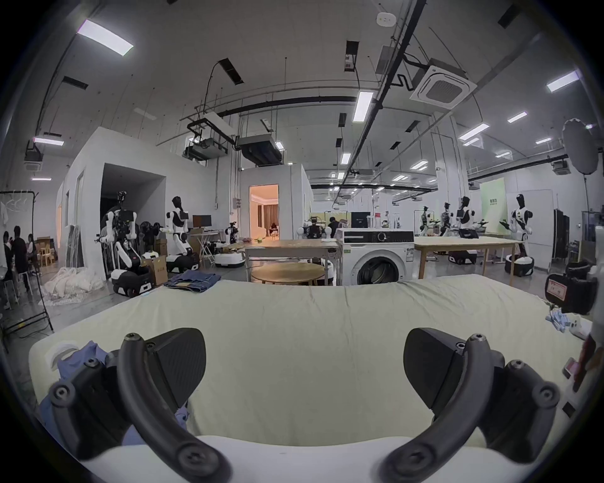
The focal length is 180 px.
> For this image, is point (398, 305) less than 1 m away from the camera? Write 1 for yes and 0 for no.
1
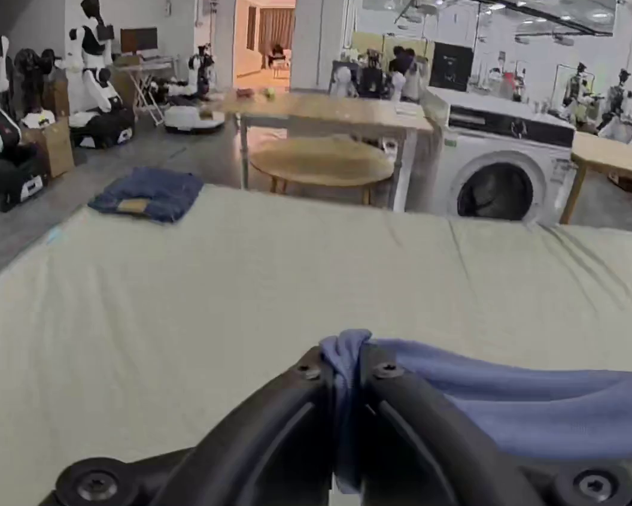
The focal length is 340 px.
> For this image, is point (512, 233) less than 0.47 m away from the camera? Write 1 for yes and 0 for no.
0
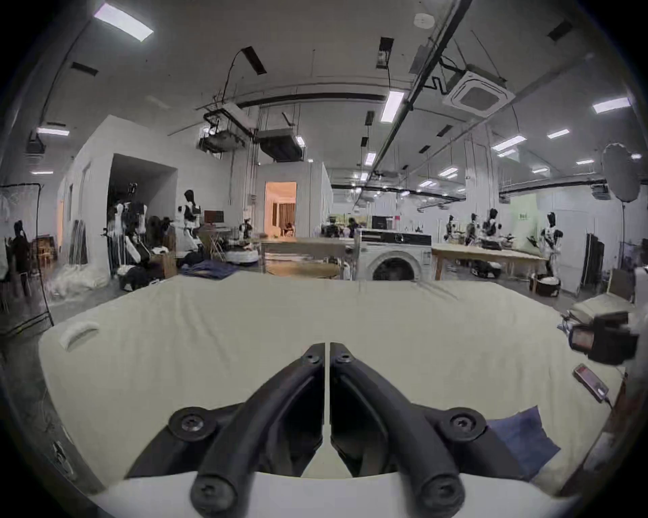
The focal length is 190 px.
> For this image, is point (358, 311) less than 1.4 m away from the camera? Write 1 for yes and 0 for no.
1
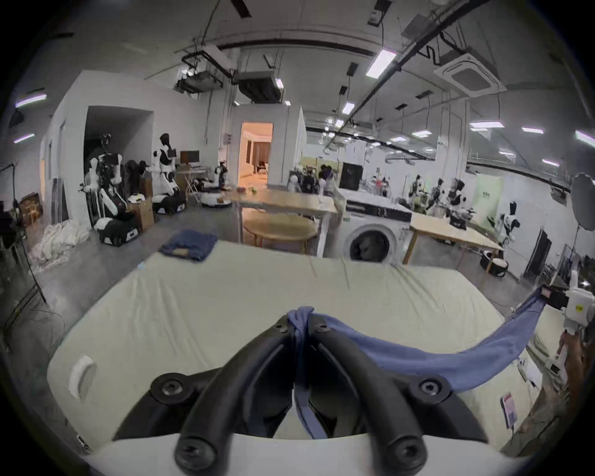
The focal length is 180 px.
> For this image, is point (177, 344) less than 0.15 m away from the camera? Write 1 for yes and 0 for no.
0
